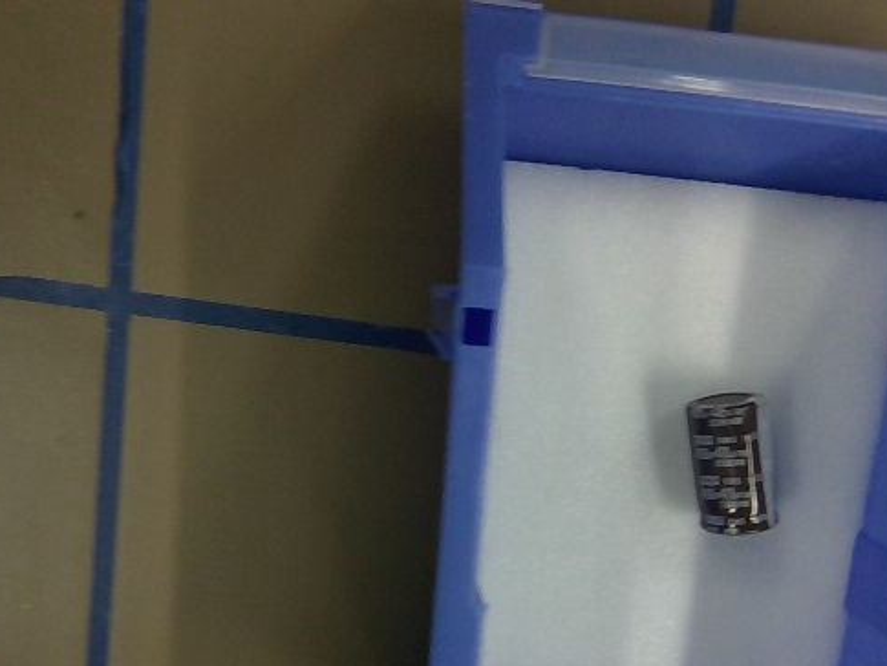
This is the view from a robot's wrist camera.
Q1. How far should the jaws open to grab the capacitor located at 726,421, in mm?
A1. I'd put it at 31 millimeters.

Q2. How long does the capacitor located at 726,421 measure from end to end, in mm?
A2. My estimate is 60 millimeters.

